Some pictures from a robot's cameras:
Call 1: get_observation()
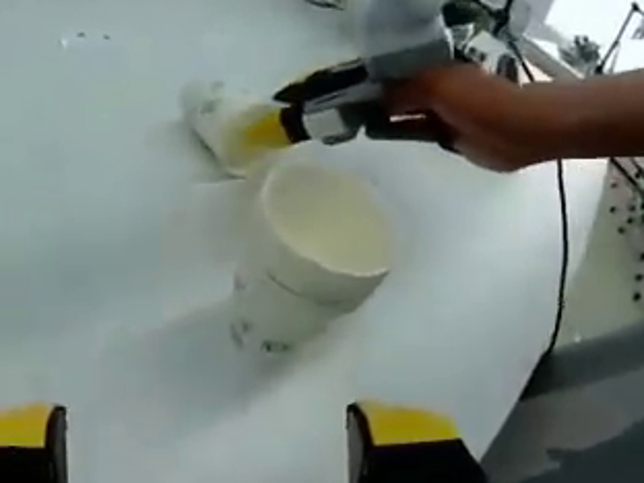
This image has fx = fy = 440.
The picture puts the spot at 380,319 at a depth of 0.332 m.
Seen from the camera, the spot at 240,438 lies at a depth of 0.228 m.
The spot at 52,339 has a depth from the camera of 0.212 m.
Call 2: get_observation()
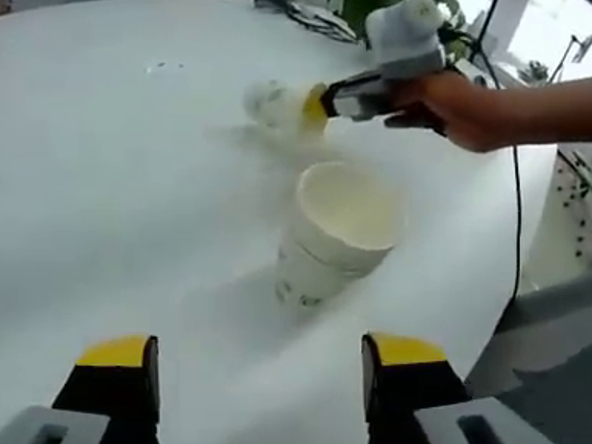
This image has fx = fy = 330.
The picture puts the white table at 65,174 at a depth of 0.273 m.
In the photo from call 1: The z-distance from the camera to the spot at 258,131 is 0.338 m.
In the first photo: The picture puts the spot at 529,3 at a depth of 4.456 m.
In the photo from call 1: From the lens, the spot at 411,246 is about 0.410 m away.
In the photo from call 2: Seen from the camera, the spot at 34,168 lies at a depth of 0.262 m.
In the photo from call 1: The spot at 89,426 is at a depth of 0.193 m.
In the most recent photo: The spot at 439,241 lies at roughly 0.380 m from the camera.
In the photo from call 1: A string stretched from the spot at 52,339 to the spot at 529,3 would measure 5.914 m.
